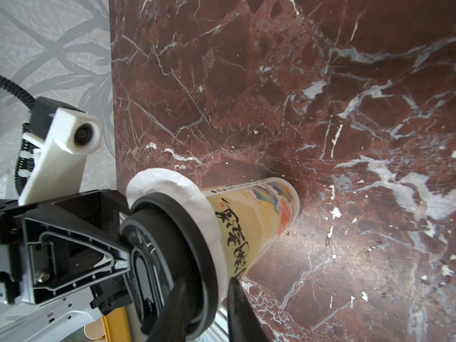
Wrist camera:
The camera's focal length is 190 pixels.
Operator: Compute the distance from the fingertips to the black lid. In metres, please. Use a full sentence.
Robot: The gap between the jaw tips and the black lid is about 0.024 metres.
